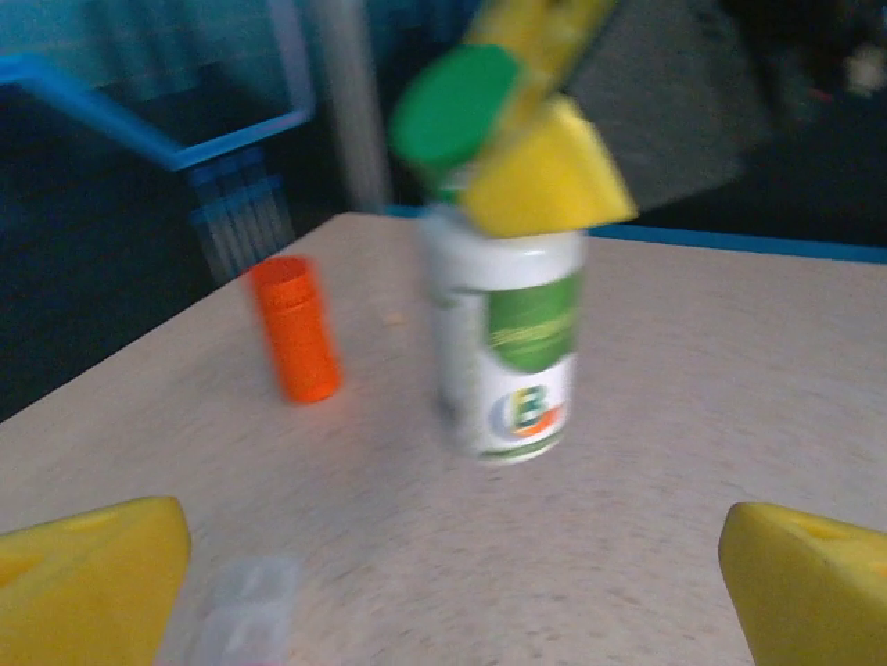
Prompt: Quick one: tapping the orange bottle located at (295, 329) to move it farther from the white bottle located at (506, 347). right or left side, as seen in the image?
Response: right

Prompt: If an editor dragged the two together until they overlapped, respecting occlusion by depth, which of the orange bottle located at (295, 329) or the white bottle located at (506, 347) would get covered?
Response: the orange bottle

